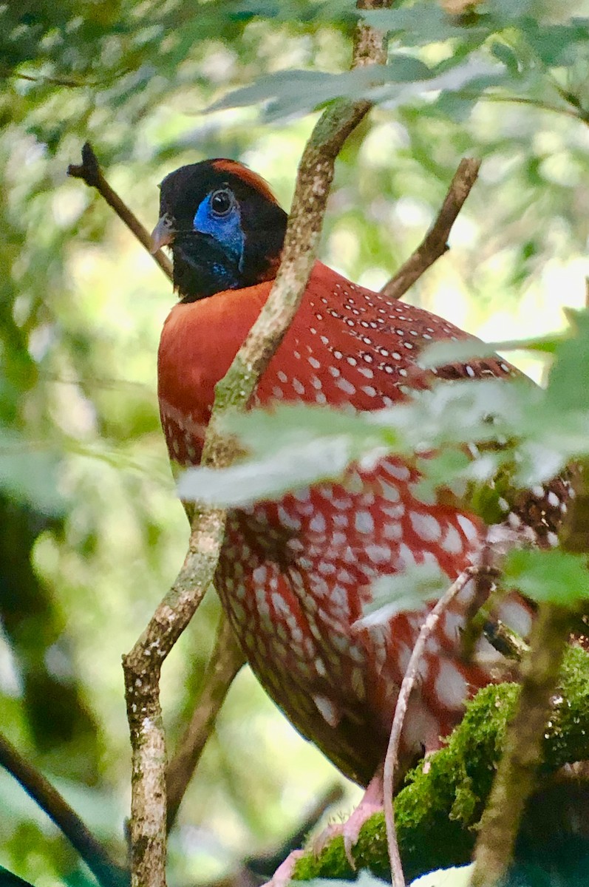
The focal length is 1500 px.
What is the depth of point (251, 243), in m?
0.855
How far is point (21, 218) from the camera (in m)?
0.950
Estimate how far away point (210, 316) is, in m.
0.833
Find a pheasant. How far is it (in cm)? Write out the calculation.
Pixel: (324, 526)
Opposite edges: (217, 164), (403, 771)
Span in the image = √((403 - 217)² + (771 - 164)²) = 635 px
Actual span ≈ 34.0 cm
Depth = focal length · actual span / span in the image = 1500 · 34.0 / 635 = 80.3 cm
